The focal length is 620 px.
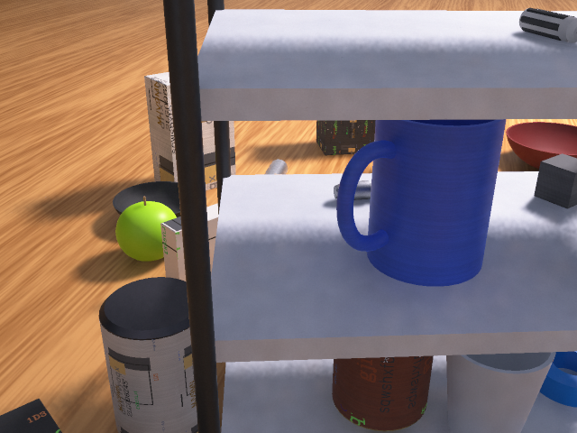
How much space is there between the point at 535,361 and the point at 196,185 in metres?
0.292

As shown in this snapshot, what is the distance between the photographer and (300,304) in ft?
1.205

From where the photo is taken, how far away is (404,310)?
0.362m

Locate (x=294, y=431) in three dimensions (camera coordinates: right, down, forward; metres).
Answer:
(0.004, 0.159, 0.461)

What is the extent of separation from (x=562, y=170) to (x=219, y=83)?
1.027ft

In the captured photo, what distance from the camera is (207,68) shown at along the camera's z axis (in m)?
0.309

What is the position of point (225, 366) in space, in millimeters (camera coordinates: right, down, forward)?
(-53, 126, 525)

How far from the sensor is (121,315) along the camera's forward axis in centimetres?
42.9

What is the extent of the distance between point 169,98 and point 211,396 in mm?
521

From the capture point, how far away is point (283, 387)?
503 millimetres

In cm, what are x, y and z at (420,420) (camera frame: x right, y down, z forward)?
(10.0, 15.4, 47.0)

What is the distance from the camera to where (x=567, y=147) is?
3.304 feet

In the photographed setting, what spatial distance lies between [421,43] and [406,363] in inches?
8.38

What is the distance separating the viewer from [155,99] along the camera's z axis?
2.681 ft

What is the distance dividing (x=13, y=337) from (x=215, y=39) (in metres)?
0.369

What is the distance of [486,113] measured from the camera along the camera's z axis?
0.286 meters

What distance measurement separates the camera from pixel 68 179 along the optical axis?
91.6 centimetres
